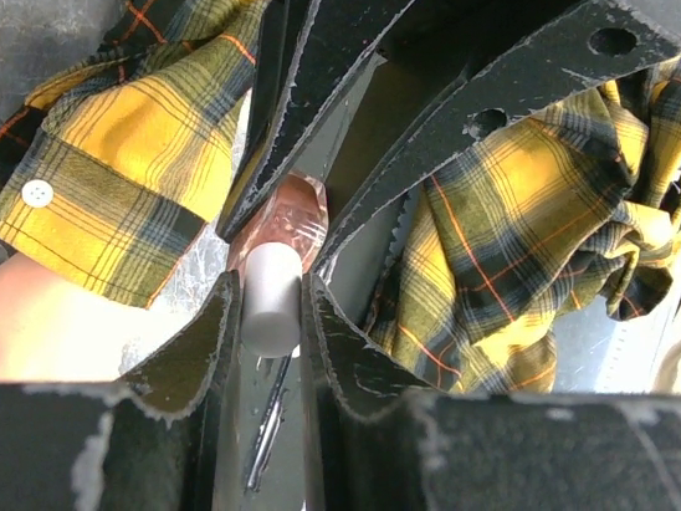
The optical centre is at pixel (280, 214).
Operator: From the gripper's fingertips, what is the position of the bottle, in millimetres? Axes: x right, y down, z forward.
Robot: (0, -9, -2)
